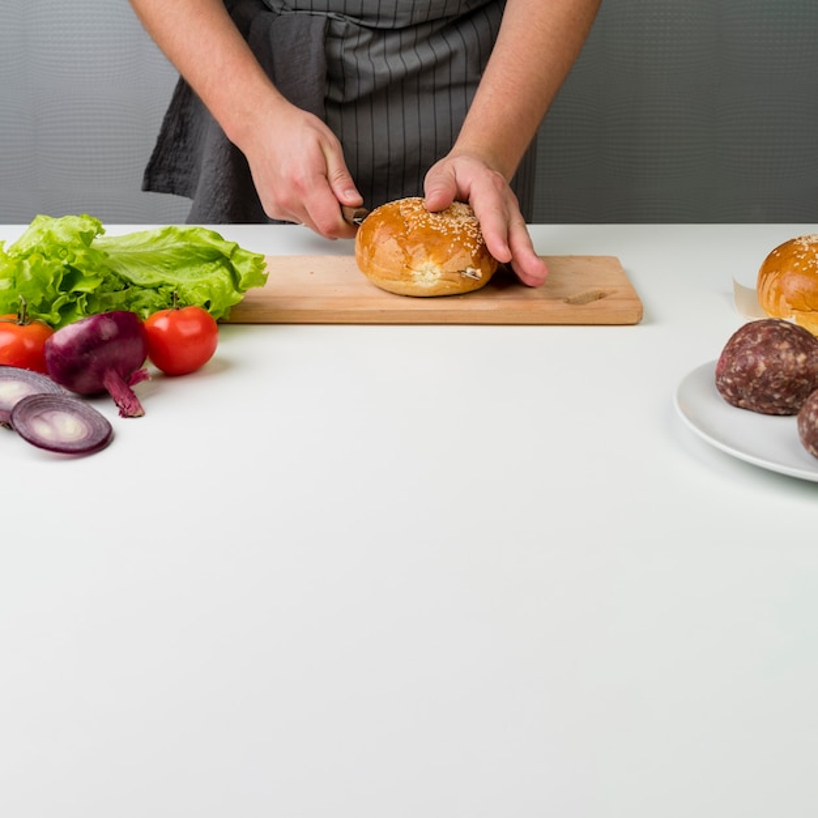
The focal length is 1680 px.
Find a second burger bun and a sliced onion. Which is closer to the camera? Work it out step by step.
Second burger bun: at (424, 248), depth ≈ 129.1 cm
Sliced onion: at (60, 424), depth ≈ 107.4 cm
Depths: 107.4 < 129.1
Answer: sliced onion
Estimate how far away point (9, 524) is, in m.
0.99
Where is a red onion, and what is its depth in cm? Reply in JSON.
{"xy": [101, 357], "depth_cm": 112.0}
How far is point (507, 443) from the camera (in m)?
1.08
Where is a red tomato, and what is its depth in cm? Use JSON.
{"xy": [180, 339], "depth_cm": 116.7}
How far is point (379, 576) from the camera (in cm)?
94.4
